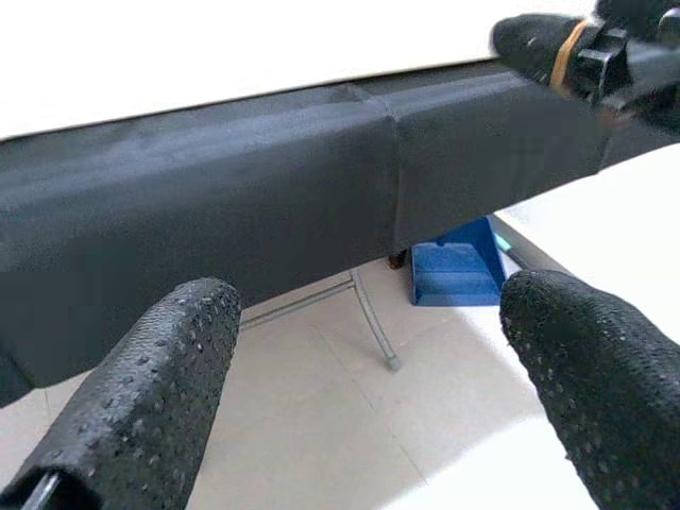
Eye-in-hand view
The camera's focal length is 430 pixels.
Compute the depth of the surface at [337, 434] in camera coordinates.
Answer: Approximately 33.7 inches.
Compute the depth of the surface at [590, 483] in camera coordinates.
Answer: Approximately 2.8 inches.
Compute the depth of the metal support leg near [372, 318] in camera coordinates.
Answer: Approximately 39.3 inches.
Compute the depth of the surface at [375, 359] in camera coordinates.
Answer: Approximately 38.5 inches.
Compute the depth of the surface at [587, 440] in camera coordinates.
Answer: Approximately 2.8 inches.
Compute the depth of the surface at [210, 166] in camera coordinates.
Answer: Approximately 10.0 inches.
